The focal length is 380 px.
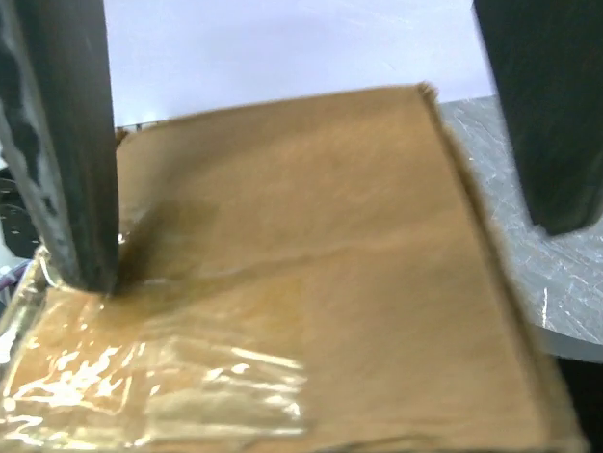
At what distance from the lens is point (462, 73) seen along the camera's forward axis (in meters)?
0.636

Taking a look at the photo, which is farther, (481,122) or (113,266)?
(481,122)

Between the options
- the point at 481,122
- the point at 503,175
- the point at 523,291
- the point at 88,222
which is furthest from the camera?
the point at 481,122

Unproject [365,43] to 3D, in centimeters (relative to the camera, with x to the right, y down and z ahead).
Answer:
(9.7, -27.8, 56.9)

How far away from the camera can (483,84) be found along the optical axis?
0.655 m

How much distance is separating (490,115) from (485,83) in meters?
0.148

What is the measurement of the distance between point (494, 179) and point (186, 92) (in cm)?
44.7

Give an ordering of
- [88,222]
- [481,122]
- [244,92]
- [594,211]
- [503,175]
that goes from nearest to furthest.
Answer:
[88,222]
[594,211]
[503,175]
[481,122]
[244,92]

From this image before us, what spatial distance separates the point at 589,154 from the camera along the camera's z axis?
2.80 inches

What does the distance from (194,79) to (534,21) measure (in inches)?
21.66

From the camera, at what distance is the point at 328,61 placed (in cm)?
57.7

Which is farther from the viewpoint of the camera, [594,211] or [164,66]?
[164,66]

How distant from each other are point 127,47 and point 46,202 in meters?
0.566

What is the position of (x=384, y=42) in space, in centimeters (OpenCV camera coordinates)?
(12.8, -28.1, 57.4)

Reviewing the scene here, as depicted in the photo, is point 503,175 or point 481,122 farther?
point 481,122

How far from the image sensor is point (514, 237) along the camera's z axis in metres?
0.368

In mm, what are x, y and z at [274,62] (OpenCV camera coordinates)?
(-41, -246, 562)

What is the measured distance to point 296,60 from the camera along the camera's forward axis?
0.566 metres

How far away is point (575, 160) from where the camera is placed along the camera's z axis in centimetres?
7.4

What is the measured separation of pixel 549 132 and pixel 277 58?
0.541 m

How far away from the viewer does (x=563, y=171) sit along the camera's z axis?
0.076m

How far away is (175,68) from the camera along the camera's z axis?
54.3 cm
